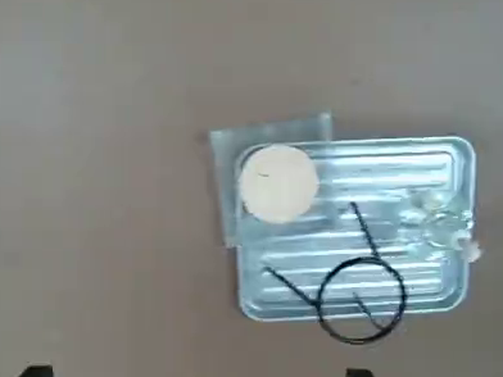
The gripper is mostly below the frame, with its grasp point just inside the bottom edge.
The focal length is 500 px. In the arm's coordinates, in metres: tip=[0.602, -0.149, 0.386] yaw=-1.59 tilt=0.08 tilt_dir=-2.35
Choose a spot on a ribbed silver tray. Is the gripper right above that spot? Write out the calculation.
Ribbed silver tray: at (376, 175)
Going straight down, the gripper lands at: (207, 197)
Error right in the picture ~ 0.184 m
Error up in the picture ~ 0.022 m
Picture right, in the arm's axes = (cos(yaw), sin(yaw)) = (cos(-1.59), sin(-1.59)) = (-0.019, -1.000)
Picture up, in the arm's axes = (-sin(yaw), cos(yaw)) = (1.000, -0.019)
Move = error right * picture right + error up * picture up = 0.184 * (-0.019, -1.000) + 0.022 * (1.000, -0.019) = (0.019, -0.184) m
New position = tip + move = (0.602, -0.149) + (0.019, -0.184) = (0.621, -0.333) m
Distance to move = sqrt(0.019**2 + (-0.184)**2) = 0.185 m
Lined up (within 0.02 m)? 0.185 >= 0.02, so no
